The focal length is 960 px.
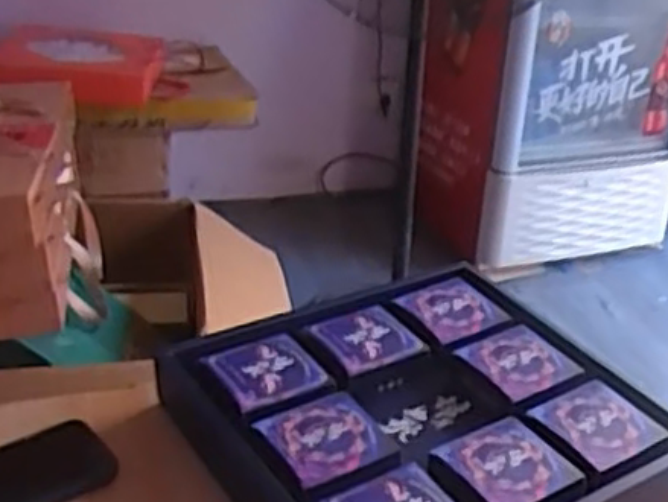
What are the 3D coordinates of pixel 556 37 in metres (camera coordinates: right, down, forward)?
(0.616, -0.593, 2.579)

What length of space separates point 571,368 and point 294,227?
6.999 feet

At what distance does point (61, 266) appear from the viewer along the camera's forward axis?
5.051 ft

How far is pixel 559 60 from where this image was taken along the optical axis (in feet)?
8.525

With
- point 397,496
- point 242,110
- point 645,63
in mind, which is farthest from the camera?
point 645,63

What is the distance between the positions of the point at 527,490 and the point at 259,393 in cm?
23.8

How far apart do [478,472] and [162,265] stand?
4.002ft

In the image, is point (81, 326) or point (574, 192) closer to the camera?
point (81, 326)

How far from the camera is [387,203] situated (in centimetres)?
297.2

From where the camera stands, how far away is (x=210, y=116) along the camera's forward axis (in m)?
2.362

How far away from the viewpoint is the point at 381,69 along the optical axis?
287.4cm

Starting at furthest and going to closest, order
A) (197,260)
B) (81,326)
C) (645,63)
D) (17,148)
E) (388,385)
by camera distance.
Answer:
(645,63) > (197,260) > (81,326) > (17,148) > (388,385)

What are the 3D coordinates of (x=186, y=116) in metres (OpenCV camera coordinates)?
(-0.349, -0.328, 2.355)

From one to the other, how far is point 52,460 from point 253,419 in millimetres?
159

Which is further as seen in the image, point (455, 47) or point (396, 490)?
point (455, 47)

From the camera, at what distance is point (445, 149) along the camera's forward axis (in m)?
2.842

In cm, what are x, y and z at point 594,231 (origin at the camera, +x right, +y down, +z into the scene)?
(79.6, -5.8, 287.1)

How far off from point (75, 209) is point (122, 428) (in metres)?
0.787

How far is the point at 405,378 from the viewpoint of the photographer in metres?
0.892

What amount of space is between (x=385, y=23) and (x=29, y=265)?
3.364 ft

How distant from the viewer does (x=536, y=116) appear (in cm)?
262.6

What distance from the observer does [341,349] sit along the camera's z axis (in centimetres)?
89.1

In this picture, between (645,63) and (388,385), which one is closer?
(388,385)
